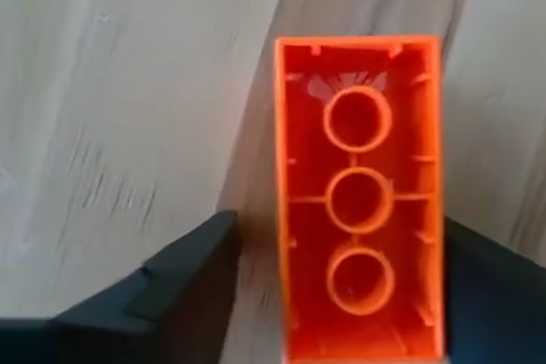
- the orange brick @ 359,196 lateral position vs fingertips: right: 0.3cm
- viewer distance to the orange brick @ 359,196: 9.0cm
